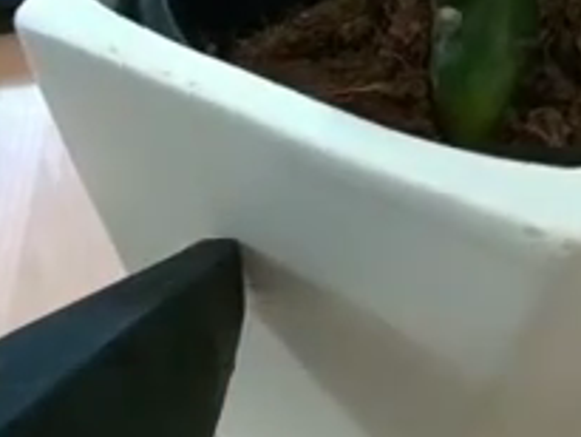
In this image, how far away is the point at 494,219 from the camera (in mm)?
81

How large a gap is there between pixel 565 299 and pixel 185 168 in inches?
1.91

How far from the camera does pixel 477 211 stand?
82 millimetres

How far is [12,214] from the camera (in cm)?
31.7

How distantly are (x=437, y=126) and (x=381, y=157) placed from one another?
28 millimetres

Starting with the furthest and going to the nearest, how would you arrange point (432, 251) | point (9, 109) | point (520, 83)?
point (9, 109)
point (520, 83)
point (432, 251)

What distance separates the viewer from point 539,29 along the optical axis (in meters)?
0.107

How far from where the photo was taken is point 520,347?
8.9 cm

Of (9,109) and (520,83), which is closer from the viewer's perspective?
(520,83)

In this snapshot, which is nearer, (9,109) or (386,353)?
(386,353)

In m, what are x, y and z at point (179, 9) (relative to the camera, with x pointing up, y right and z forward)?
(0.029, -0.015, 0.131)

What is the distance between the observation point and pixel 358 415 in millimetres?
115

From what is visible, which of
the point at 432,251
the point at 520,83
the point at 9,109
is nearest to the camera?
the point at 432,251

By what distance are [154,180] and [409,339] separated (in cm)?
4.0

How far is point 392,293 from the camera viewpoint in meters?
0.095

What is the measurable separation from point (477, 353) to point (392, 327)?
1.1 cm

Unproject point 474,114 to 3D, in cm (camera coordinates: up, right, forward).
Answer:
(1.2, 2.3, 11.0)

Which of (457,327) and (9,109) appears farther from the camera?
(9,109)

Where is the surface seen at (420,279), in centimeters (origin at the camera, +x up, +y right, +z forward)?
(-0.6, 1.3, 9.1)

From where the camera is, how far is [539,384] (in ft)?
0.309

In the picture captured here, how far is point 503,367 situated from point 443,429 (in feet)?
0.051

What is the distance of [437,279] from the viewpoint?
0.089 metres

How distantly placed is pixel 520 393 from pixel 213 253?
0.036 metres
